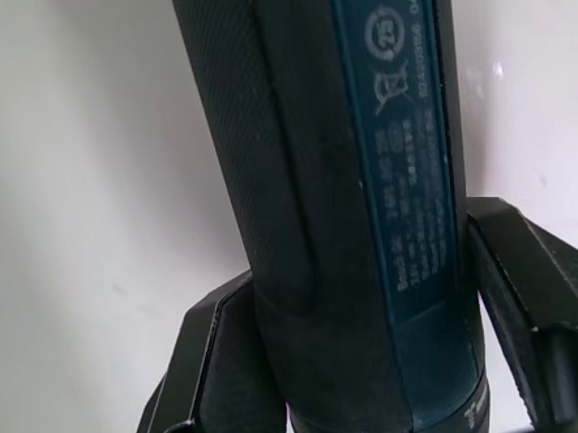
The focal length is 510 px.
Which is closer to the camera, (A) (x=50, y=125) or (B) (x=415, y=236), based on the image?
(B) (x=415, y=236)

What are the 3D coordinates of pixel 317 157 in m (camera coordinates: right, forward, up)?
(0.004, 0.064, 0.007)

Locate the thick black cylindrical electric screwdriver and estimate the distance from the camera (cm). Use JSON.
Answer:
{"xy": [333, 166], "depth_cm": 6.3}

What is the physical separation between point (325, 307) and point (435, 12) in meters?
0.041

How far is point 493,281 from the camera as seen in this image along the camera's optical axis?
7.1 centimetres

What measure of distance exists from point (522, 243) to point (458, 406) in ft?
0.099

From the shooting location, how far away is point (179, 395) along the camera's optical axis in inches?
2.68

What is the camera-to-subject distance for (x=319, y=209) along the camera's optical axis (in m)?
0.066

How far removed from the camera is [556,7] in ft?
0.290

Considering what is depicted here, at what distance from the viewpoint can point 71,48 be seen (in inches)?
3.56

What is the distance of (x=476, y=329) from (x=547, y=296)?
0.84 inches

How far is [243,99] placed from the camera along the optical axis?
6.4cm

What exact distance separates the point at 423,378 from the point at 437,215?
27 mm

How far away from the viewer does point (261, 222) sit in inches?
2.78

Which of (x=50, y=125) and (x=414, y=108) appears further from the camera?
(x=50, y=125)

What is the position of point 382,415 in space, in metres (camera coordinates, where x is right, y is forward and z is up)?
(0.015, 0.079, -0.031)

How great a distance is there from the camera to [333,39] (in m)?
0.058
